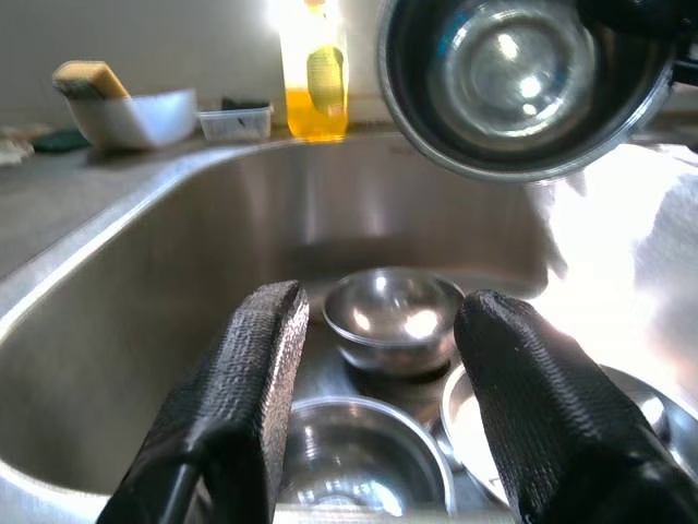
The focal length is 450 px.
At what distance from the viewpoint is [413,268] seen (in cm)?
54.0

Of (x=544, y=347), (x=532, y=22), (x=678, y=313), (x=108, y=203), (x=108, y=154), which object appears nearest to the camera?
(x=544, y=347)

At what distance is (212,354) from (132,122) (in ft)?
1.440

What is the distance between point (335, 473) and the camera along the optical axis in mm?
314

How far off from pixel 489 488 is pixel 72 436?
220 mm

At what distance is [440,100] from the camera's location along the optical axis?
0.234 meters

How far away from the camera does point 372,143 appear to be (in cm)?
49.3

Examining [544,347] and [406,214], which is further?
[406,214]

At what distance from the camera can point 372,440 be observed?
32.7 cm

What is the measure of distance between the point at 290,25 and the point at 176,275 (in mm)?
281

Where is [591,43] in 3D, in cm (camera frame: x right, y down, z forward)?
(11.6, -10.7, 21.4)

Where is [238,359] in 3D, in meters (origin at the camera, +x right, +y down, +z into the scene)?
(-0.017, 0.014, 0.065)

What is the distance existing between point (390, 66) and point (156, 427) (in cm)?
20.4

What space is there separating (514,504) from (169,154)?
1.470 feet

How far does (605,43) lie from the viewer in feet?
0.688

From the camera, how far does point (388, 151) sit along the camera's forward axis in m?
0.495

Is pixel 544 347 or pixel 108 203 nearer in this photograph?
pixel 544 347

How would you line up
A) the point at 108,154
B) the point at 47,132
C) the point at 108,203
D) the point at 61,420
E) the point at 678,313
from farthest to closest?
the point at 47,132 > the point at 108,154 > the point at 678,313 > the point at 108,203 > the point at 61,420

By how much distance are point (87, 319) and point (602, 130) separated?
0.893 feet

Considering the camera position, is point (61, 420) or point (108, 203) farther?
point (108, 203)

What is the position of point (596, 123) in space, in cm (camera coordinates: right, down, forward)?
(11.7, -6.6, 21.2)

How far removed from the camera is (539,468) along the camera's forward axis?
6.3 centimetres

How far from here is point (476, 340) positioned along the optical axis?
9.1cm
